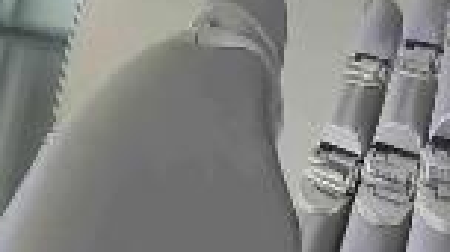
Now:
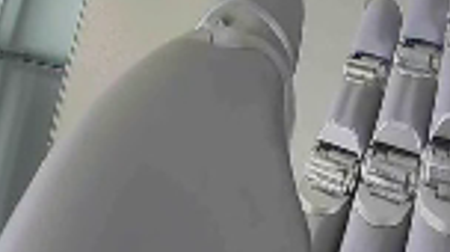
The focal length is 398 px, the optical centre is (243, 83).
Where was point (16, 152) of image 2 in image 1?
[19, 127]
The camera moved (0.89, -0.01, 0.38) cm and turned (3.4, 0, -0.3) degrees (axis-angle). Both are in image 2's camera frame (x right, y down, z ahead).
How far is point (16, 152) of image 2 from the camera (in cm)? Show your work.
Match in image 1: (19, 127)
Lens distortion: too large to triangulate
Depth ≈ 154.7 cm
